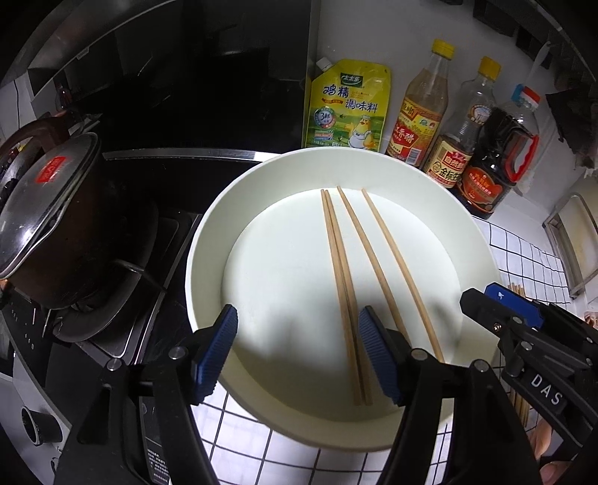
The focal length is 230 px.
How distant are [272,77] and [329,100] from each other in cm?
10.2

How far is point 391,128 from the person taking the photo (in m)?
0.321

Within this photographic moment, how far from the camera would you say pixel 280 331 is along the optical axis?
18.9cm

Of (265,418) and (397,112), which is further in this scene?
(397,112)

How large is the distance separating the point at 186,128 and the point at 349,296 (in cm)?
37.1

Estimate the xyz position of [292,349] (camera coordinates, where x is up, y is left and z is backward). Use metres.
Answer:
(-0.083, 0.006, -0.182)

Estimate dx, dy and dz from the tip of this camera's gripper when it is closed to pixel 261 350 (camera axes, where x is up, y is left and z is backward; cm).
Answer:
(-5.0, 3.1, -4.9)

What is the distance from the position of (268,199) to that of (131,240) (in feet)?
0.538

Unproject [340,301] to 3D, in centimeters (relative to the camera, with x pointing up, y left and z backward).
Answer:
(-4.6, -3.8, -20.2)

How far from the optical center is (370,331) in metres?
0.100

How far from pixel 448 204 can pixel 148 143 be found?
20.70 inches

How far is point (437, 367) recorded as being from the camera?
6.4 centimetres

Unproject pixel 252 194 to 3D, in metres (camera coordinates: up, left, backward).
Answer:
(0.058, 0.048, -0.230)

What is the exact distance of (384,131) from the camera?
329mm

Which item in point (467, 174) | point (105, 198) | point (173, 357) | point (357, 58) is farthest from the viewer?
point (467, 174)

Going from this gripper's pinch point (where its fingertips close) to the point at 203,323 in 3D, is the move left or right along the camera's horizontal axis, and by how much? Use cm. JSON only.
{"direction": "left", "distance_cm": 6.6}

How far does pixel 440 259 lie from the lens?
237 mm

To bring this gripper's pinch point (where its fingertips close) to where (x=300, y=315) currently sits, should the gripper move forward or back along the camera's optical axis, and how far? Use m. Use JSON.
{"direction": "forward", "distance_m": 0.068}

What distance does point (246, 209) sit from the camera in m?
0.232

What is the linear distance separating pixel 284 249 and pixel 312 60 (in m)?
0.271

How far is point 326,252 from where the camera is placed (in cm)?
23.4

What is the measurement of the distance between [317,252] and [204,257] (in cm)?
11.2

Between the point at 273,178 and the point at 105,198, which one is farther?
the point at 273,178

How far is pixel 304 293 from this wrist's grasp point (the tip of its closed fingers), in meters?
0.079

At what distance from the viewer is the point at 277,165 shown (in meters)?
0.230

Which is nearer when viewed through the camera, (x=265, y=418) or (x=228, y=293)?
(x=265, y=418)

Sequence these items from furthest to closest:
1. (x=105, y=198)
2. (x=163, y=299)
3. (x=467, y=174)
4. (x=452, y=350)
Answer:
(x=467, y=174)
(x=163, y=299)
(x=452, y=350)
(x=105, y=198)
